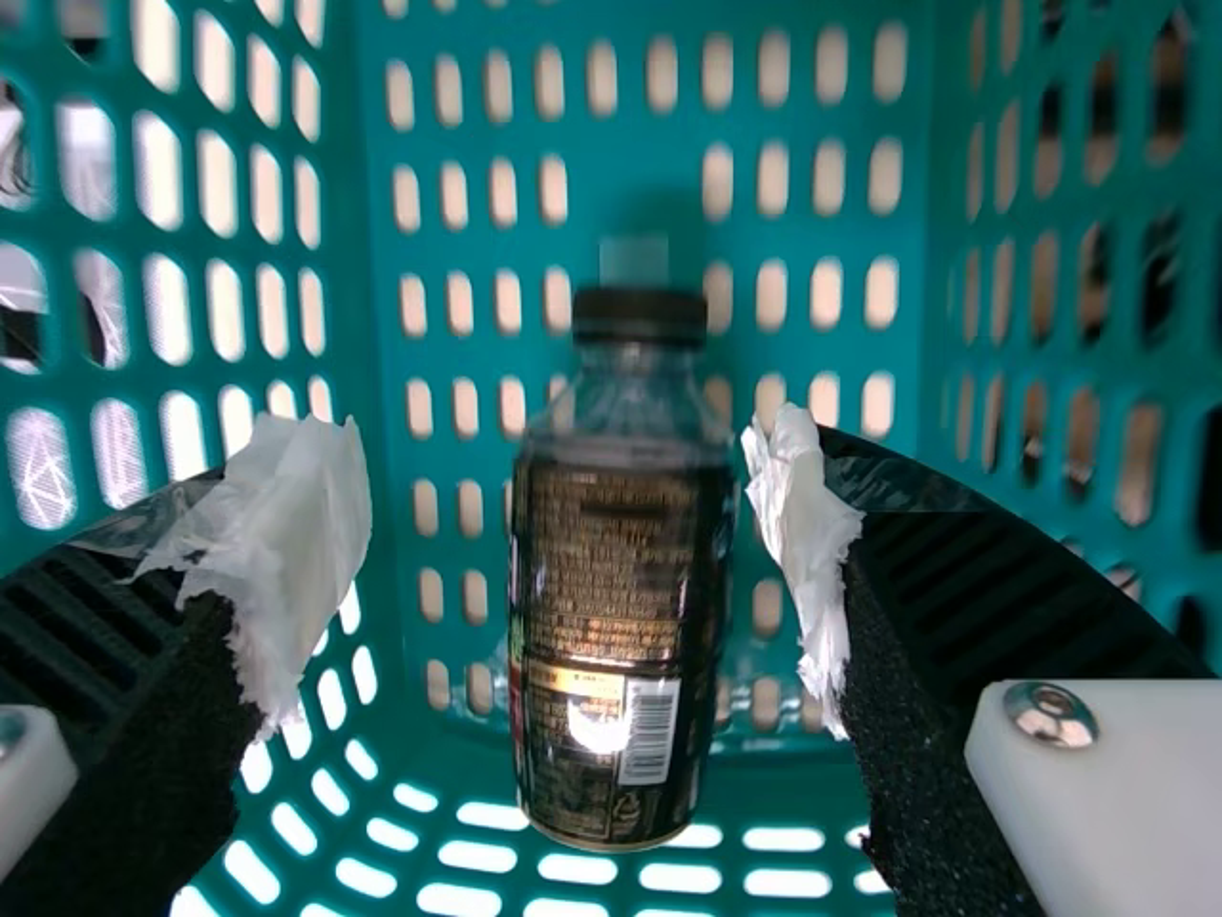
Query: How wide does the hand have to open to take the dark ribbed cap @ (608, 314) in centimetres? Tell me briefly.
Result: Close to 1.5 cm.
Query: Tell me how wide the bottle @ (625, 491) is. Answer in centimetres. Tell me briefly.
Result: Best guess: 6.4 cm.
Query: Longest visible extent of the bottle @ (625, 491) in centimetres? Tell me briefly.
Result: Somewhere around 16.4 cm.
